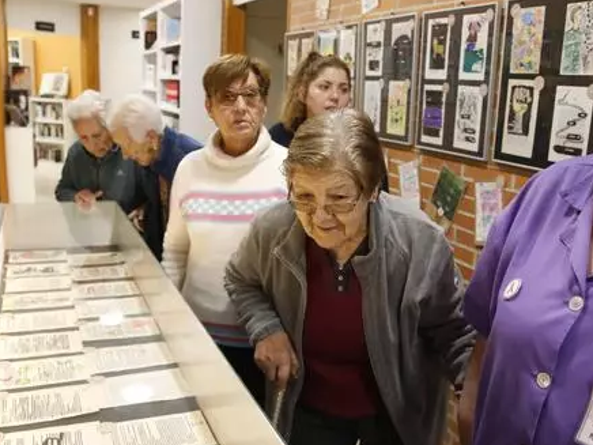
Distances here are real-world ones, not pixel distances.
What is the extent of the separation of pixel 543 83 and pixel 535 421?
5.04ft

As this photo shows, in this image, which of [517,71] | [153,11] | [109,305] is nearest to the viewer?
[109,305]

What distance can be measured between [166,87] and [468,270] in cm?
515

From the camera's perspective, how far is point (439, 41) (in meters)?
2.73

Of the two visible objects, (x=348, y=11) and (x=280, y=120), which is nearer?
(x=280, y=120)

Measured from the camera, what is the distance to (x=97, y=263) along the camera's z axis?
2332 millimetres

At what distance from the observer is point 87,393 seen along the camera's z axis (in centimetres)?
142

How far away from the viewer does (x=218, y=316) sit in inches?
72.4

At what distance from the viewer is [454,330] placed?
4.72ft

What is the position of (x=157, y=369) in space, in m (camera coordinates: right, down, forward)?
(-0.35, 0.37, 1.56)

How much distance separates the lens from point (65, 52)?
11.3 meters

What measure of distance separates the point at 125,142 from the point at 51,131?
950 centimetres

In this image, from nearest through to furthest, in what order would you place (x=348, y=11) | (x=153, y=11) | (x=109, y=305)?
(x=109, y=305) → (x=348, y=11) → (x=153, y=11)

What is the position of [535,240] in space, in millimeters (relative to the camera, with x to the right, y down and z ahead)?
(425, 32, 1129)

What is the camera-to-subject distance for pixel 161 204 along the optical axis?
8.74 feet

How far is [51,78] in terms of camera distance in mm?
11194

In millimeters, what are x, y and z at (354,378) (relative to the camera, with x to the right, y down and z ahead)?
(136, 369, 1481)

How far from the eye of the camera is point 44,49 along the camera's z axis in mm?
11175

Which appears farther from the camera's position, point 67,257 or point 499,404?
point 67,257

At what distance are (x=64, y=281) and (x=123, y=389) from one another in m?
0.80

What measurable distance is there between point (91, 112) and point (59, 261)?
764 millimetres

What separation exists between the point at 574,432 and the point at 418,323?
19.3 inches
